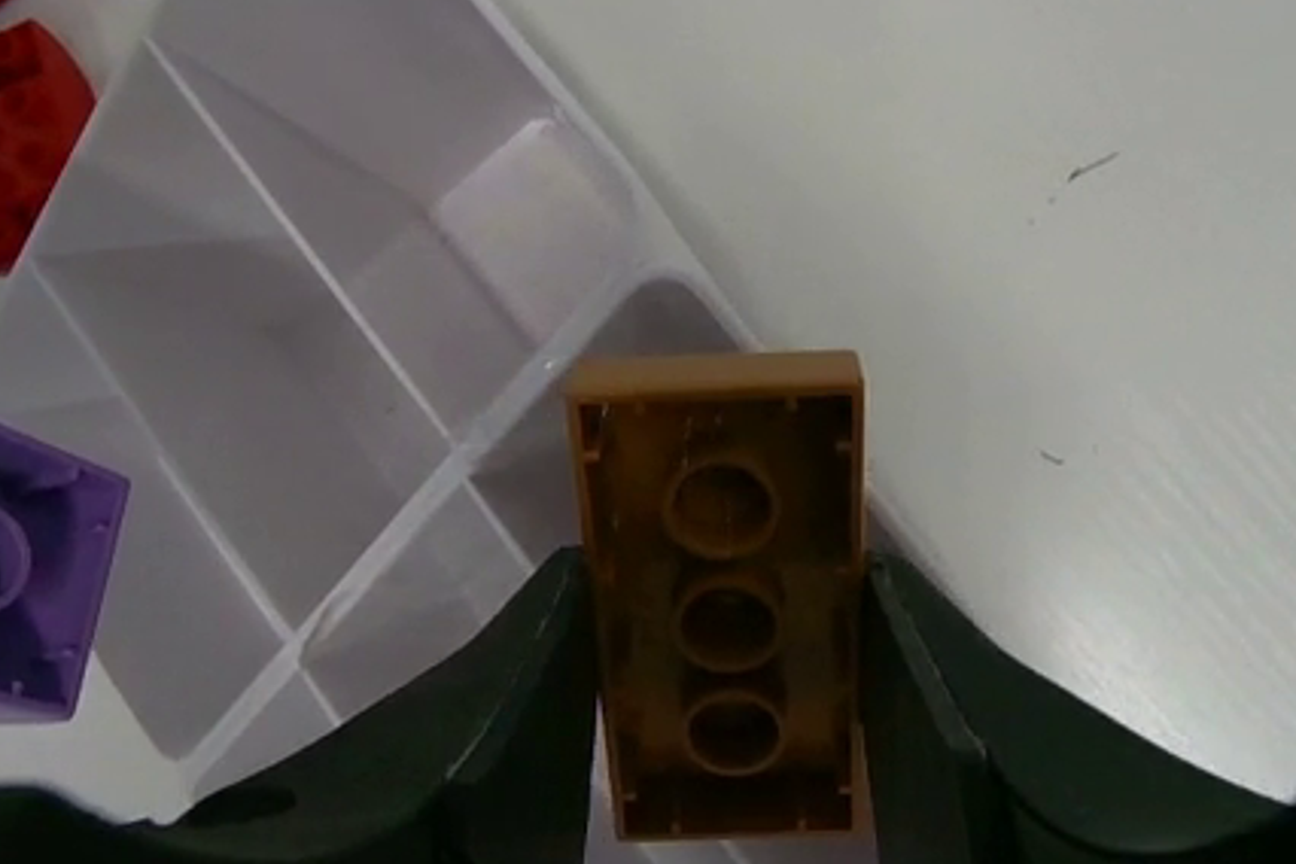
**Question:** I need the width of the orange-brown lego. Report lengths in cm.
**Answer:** 2.9cm

